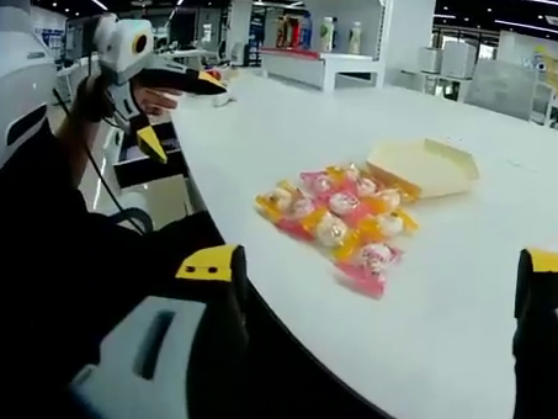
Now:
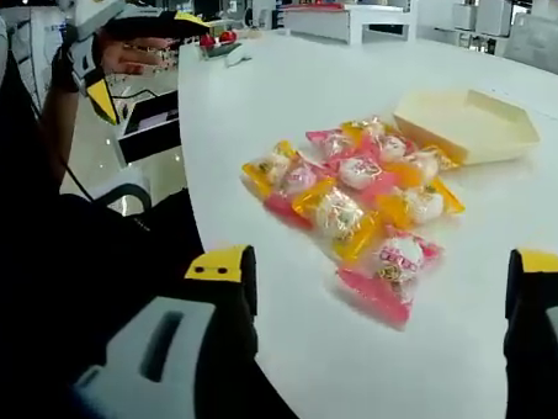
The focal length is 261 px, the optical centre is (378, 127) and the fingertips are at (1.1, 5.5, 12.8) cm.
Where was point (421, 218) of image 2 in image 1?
[388, 233]
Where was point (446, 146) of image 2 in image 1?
[405, 185]
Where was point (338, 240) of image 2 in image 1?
[333, 247]
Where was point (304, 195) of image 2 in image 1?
[307, 218]
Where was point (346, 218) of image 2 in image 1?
[338, 233]
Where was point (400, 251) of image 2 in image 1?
[376, 250]
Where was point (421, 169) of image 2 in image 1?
[388, 201]
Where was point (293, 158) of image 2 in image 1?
[295, 193]
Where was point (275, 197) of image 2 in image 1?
[284, 220]
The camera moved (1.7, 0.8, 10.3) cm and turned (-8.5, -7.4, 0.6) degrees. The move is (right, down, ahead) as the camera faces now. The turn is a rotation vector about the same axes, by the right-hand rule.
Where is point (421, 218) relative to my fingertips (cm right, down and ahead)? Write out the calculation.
Match in image 1: (388, 233)
Lens distortion: too large to triangulate
Depth: about 19.4 cm
Right of the camera: about 3.4 cm
Down from the camera: about 7.1 cm
From the fingertips = (right, down, depth) - fingertips = (3.4, 7.1, 19.4) - (1.1, 5.5, 12.8) = (2.3, 1.6, 6.6) cm
Would the fingertips close on that exact spot? no
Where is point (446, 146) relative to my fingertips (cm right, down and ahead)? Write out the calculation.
Match in image 1: (405, 185)
Lens distortion: small
Without the rotation = (405, 185) rotated by (8.5, 7.4, -0.6) degrees = (439, 146)
Disparity in x = 439 - 446 = -7 px, too small to triangulate
Depth: about 27.2 cm
Right of the camera: about 7.3 cm
Down from the camera: about 2.0 cm
From the fingertips = (right, down, depth) - fingertips = (7.3, 2.0, 27.2) - (1.1, 5.5, 12.8) = (6.2, -3.5, 14.4) cm
Would the fingertips close on that exact spot? no
